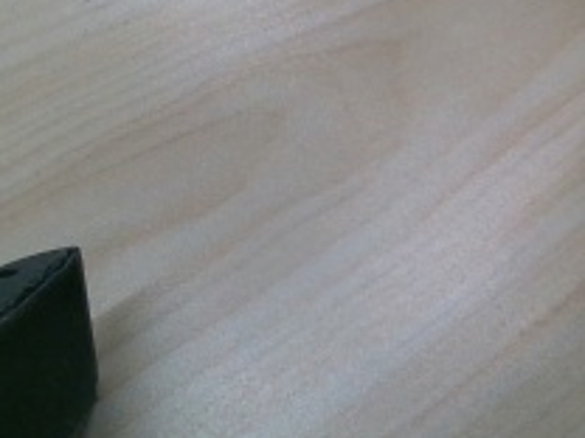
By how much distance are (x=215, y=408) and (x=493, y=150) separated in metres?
0.072

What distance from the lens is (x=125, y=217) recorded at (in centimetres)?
11.7

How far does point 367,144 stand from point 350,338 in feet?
0.132

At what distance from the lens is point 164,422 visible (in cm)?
9.9

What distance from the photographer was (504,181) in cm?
11.7

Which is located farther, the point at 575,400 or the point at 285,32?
the point at 285,32

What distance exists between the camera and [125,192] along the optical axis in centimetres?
12.0

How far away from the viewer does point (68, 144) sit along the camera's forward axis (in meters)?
0.125

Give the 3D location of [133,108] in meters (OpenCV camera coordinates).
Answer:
(-0.033, -0.023, 0.129)

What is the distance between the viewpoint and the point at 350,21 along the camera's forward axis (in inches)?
5.42

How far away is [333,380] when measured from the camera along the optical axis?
10.1cm

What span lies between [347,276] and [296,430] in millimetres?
28

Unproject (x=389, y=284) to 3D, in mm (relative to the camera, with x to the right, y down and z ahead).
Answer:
(17, 12, 108)

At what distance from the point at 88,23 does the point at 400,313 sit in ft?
0.312

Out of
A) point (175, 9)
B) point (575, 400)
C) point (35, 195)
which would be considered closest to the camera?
point (575, 400)

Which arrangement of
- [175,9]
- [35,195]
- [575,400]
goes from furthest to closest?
[175,9] > [35,195] > [575,400]

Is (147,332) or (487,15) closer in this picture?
(147,332)

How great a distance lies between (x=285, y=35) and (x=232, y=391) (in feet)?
0.257

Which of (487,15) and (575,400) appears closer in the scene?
(575,400)

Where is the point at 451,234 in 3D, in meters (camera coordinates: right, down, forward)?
(0.030, 0.003, 0.112)

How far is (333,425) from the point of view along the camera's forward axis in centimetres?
9.7

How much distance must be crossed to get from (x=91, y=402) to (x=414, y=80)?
88 mm

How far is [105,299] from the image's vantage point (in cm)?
11.0
